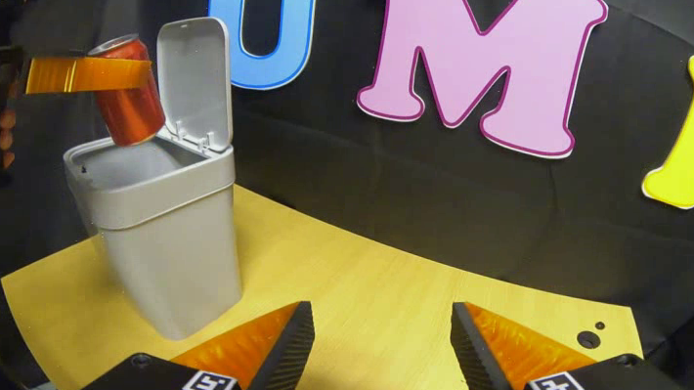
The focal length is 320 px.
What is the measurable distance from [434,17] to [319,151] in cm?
36.2

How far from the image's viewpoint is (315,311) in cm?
48.7

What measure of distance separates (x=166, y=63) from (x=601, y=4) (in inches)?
25.39

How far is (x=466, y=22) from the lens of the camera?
0.360 m

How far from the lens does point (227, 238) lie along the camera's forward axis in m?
0.419

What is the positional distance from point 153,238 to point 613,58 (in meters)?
0.647

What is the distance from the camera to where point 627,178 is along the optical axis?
342mm

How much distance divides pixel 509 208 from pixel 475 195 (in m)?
0.066

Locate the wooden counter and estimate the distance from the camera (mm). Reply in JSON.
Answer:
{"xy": [375, 286], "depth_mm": 554}

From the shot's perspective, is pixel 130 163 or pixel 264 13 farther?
pixel 264 13

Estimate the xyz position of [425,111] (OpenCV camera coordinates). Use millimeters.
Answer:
(124, -149, 469)

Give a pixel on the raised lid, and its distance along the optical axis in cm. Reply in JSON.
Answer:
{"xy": [195, 81], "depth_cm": 36.0}

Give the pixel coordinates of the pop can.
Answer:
(129,99)

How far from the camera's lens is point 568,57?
31.1 centimetres

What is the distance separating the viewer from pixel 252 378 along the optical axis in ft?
0.272

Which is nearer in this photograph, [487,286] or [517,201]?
[517,201]

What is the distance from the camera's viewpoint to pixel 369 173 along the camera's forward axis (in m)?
0.592

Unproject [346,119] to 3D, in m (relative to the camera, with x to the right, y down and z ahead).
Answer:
(-0.002, -0.154, 0.551)

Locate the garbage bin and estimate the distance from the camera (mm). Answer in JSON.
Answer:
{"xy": [159, 228], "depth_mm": 310}

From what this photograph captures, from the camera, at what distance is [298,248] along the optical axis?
639 mm
